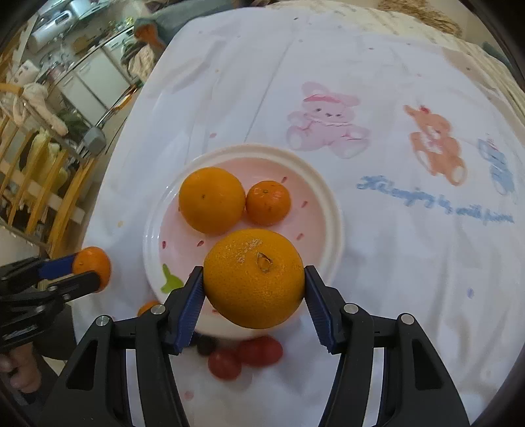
how wide would u say the orange at 254,273 is
Report lengths in millimeters. -> Approximately 55 mm
For this image, determine the depth of the orange at 254,273. Report lengths in millimeters. -> Approximately 98 mm
camera to the plate distance pls
Report lengths in millimeters. -> Approximately 204 mm
Using depth, how far is the orange at 254,273 from the plate at 172,246 (millimeters)? -> Approximately 138 mm
